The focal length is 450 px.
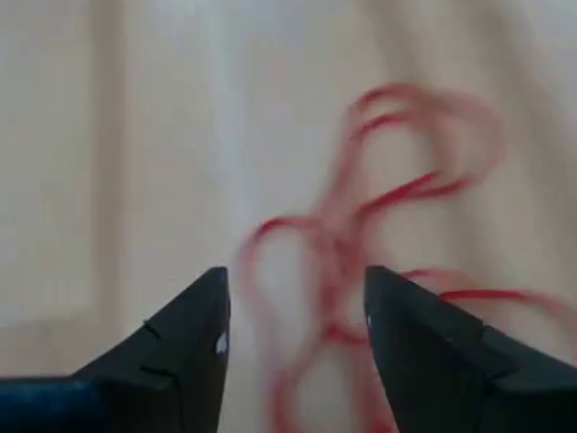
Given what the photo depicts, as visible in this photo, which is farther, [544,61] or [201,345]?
[544,61]

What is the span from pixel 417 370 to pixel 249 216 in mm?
86

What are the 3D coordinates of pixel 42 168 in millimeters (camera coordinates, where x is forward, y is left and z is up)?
(151, 86, 17)

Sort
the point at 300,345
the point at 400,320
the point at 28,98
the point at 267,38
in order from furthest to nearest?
1. the point at 267,38
2. the point at 28,98
3. the point at 300,345
4. the point at 400,320

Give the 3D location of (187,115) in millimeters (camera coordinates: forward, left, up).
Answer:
(167, 38, 38)

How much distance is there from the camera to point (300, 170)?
0.537 ft

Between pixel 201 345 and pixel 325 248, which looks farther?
pixel 325 248

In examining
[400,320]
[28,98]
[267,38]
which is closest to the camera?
[400,320]

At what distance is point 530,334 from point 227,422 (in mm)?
102

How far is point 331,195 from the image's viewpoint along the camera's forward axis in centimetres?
16.1

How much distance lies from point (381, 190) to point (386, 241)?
20 mm

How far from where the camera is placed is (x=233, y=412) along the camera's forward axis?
0.428ft

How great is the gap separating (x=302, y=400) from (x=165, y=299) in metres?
0.052

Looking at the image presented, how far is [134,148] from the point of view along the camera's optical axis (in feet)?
0.521

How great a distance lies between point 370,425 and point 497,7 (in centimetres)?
18.7

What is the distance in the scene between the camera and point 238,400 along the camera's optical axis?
0.433ft

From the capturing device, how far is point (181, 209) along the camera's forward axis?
0.500 ft

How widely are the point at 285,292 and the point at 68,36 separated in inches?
5.25

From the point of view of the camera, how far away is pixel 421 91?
185 millimetres

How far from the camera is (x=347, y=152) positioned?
0.169 meters

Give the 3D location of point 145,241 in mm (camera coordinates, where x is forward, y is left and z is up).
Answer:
(146, 48, -8)

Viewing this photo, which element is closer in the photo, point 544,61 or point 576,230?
point 576,230

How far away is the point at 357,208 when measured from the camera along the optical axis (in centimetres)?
16.1
